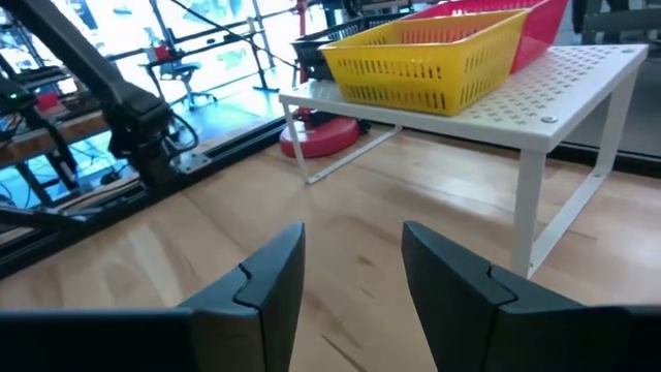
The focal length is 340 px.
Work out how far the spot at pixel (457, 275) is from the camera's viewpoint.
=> About 0.073 meters.
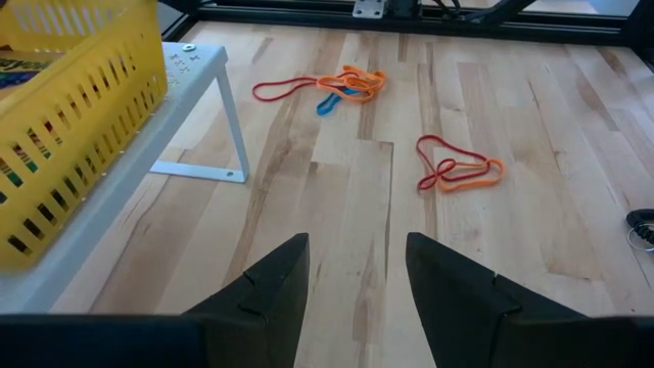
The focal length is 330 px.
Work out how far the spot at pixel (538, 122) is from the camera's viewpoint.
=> About 0.400 meters.
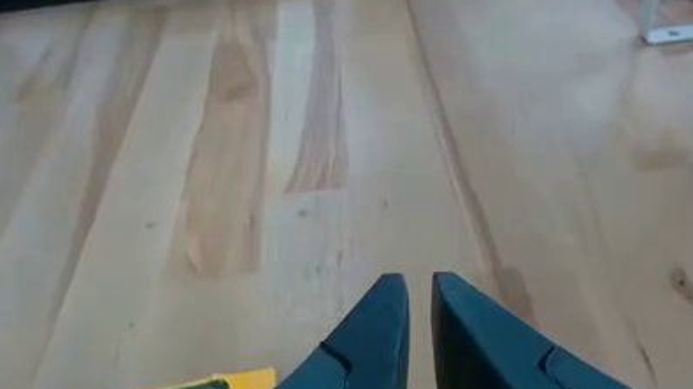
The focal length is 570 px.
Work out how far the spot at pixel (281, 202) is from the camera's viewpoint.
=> About 0.284 meters.
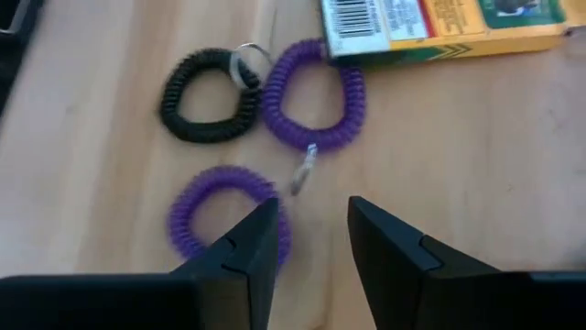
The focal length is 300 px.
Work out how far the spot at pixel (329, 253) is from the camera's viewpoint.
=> About 0.120 meters.
